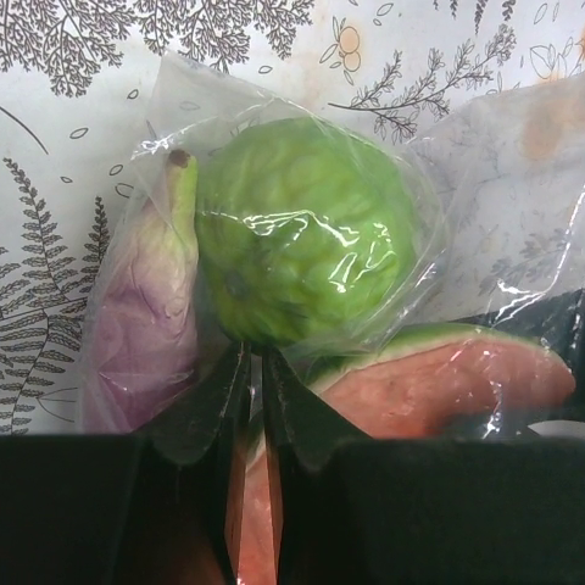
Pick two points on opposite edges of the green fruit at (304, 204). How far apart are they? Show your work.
Physical span ≈ 6.9 cm
Edge pixels: (299, 119), (312, 336)
Span in the image = √((312 − 299)² + (336 − 119)²) = 217 px
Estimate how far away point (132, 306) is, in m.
0.13
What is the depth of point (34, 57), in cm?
13.5
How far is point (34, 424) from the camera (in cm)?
16.7
